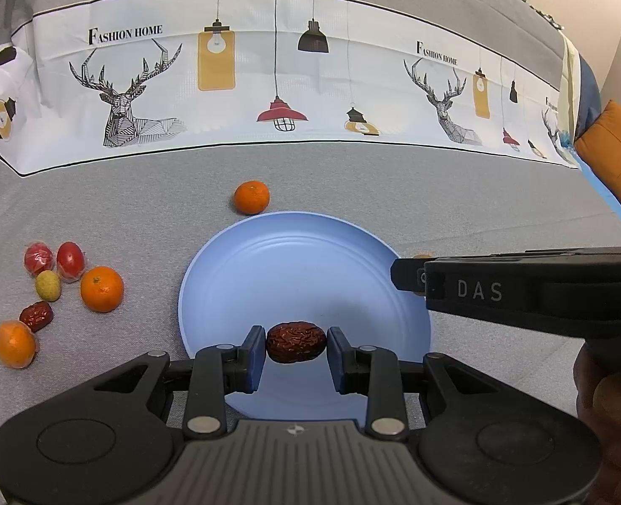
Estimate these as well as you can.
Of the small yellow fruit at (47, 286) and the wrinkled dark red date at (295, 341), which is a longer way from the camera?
the small yellow fruit
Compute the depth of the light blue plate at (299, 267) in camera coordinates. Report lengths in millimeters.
281 mm
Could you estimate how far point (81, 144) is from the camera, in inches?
13.7 in
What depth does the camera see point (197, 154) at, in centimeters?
37.5 cm
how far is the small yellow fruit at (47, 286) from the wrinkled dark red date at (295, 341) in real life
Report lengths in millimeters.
223 mm
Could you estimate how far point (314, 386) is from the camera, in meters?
0.210 m
